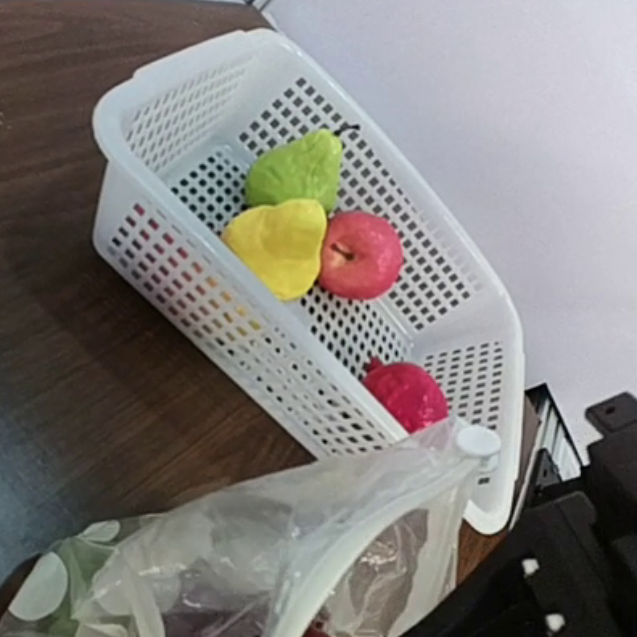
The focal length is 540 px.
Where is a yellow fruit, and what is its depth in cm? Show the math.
Pixel: (277, 238)
Edges: (258, 207), (318, 272)
Span in pixels = √((318 − 258)² + (272 − 207)²) = 88 px
True span ≈ 6.0 cm
Depth = focal length × true span ÷ span in pixels = 540 × 6.0 ÷ 88 = 36.8 cm
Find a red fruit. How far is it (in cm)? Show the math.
Pixel: (362, 248)
Edges: (358, 297), (366, 214)
Span in pixels = √((366 − 358)² + (297 − 214)²) = 83 px
True span ≈ 6.7 cm
Depth = focal length × true span ÷ span in pixels = 540 × 6.7 ÷ 83 = 43.6 cm
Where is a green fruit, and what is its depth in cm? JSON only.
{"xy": [301, 168], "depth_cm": 38.0}
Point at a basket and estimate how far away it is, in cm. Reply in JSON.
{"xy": [184, 131], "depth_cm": 34.9}
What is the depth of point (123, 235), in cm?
28.4
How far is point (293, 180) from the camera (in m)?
0.38
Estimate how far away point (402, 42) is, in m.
0.60
